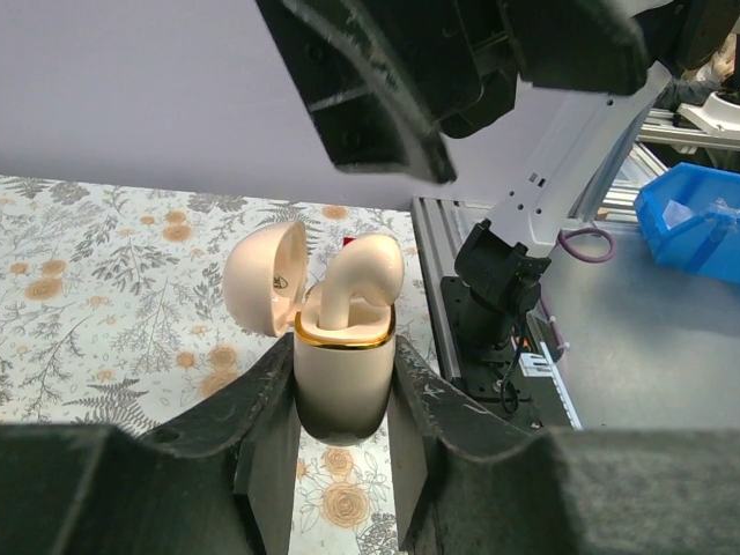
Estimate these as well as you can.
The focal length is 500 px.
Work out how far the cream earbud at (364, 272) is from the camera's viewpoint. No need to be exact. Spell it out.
ten centimetres
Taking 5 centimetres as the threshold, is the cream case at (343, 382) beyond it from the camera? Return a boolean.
true
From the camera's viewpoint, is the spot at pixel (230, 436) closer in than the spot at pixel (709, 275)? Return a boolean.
true
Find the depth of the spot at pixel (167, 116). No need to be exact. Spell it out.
seventy-three centimetres
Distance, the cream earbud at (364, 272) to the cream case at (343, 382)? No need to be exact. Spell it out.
two centimetres
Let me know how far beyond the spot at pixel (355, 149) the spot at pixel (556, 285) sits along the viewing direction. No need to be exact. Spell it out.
fifty-five centimetres
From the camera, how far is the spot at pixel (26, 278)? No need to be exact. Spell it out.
fifty-eight centimetres
